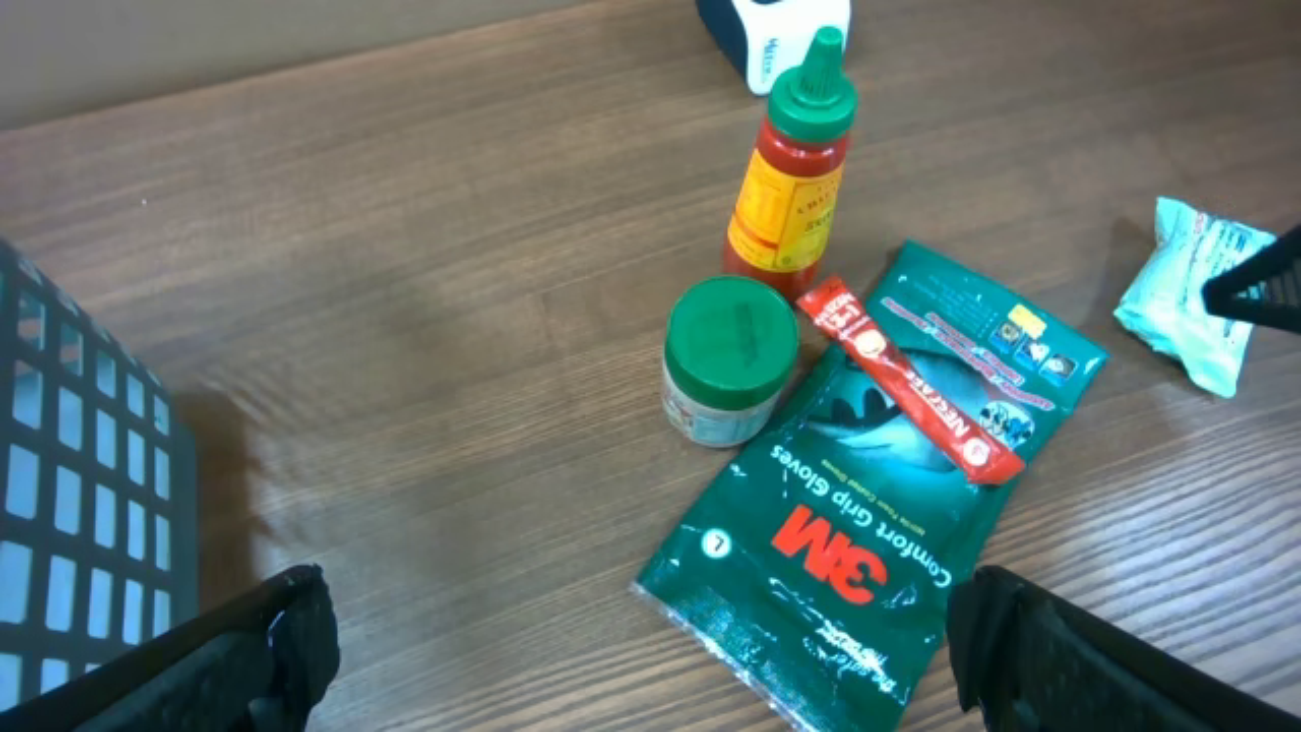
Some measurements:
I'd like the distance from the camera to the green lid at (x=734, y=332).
33 centimetres or so.
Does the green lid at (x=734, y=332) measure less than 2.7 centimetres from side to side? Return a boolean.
False
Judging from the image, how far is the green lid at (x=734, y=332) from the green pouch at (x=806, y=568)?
My estimate is 13 centimetres.
